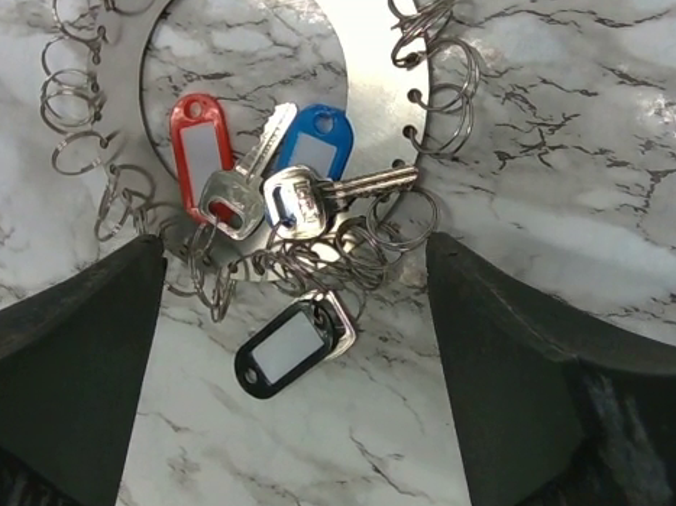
Edge to edge, how wide is the blue key?
0.023 m
Roughly how far is the red tag near (200, 139) from the blue key near (319, 139) in the actual scene?
0.049 m
